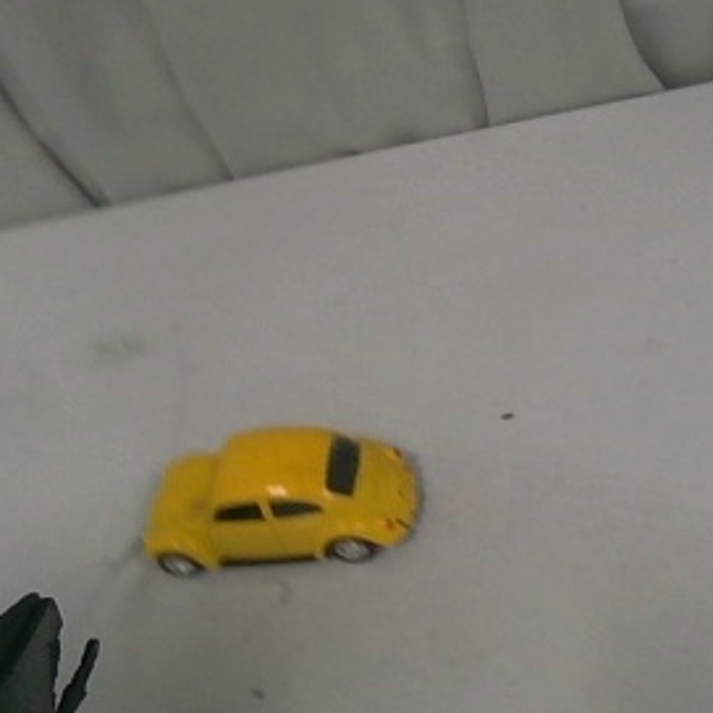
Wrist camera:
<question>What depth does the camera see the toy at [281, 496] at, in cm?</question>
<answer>35.9</answer>
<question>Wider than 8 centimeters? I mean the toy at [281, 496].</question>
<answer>no</answer>
